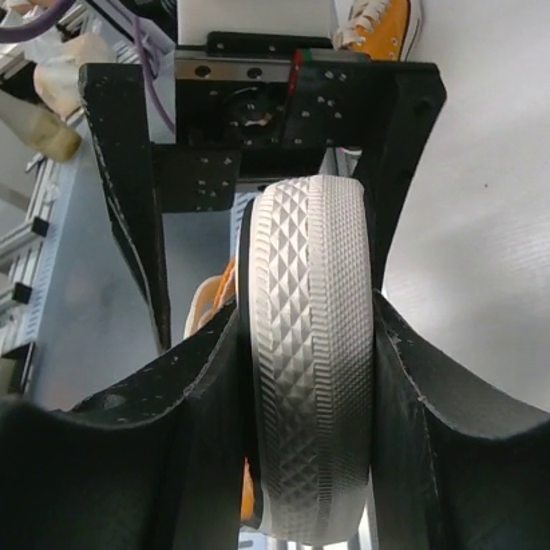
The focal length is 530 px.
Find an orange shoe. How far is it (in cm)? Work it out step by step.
Pixel: (383, 28)
Opposite edges: (353, 2), (418, 35)
Size in the image = sqrt((418 - 353)^2 + (35 - 2)^2) = 73 px
Physical size ≈ 7.7 cm
Depth = focal length * physical size / size in the image = 530 * 7.7 / 73 = 55.9 cm
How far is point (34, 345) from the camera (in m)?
0.694
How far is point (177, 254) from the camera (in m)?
0.623
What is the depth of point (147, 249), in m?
0.205
